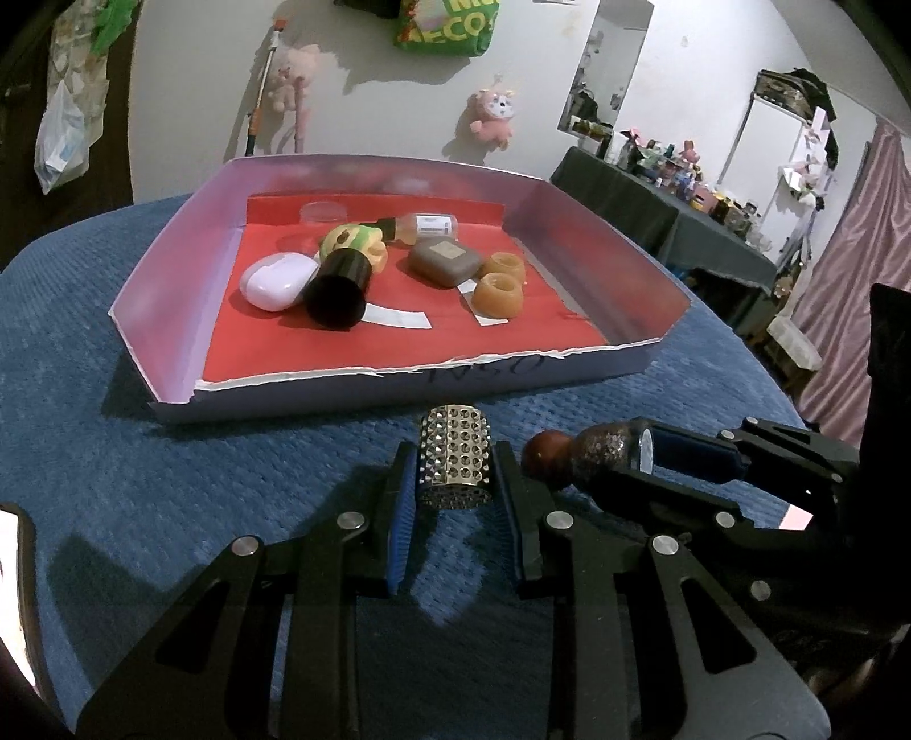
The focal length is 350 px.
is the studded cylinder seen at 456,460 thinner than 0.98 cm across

no

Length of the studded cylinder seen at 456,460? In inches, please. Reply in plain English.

In the real world, the longest dimension of the studded cylinder seen at 456,460 is about 1.4 in.

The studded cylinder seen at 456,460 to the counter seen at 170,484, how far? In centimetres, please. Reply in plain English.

The Euclidean distance from the studded cylinder seen at 456,460 to the counter seen at 170,484 measures 12.7 cm.

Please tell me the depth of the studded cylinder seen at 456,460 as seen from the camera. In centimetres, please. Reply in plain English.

From the lens, the studded cylinder seen at 456,460 is about 11.0 cm away.

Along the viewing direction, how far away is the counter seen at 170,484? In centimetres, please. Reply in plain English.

In this image, the depth of the counter seen at 170,484 is roughly 11.0 cm.

